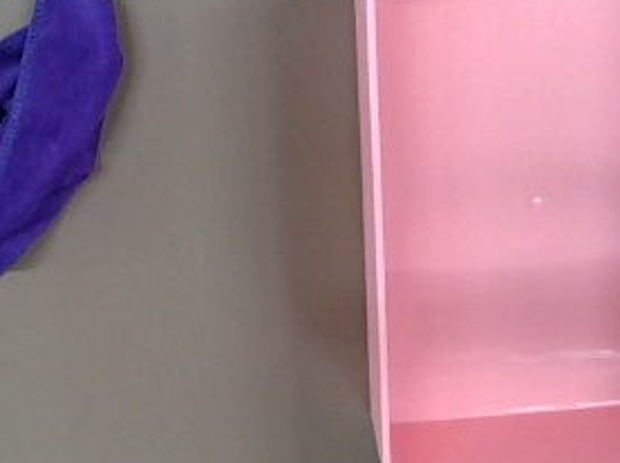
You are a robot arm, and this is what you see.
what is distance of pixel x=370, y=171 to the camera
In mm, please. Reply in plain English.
Pixel x=370, y=171 lies at roughly 493 mm from the camera.

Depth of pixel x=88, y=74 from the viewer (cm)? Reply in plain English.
From the viewpoint of this photo, pixel x=88, y=74 is 50 cm away.

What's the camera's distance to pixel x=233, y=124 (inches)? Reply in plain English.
The estimated depth of pixel x=233, y=124 from the camera is 22 in.

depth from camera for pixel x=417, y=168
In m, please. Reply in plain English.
Pixel x=417, y=168 has a depth from the camera of 0.57 m.

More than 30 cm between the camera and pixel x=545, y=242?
yes

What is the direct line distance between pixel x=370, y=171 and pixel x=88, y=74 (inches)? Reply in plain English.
The distance separating pixel x=370, y=171 and pixel x=88, y=74 is roughly 7 in.

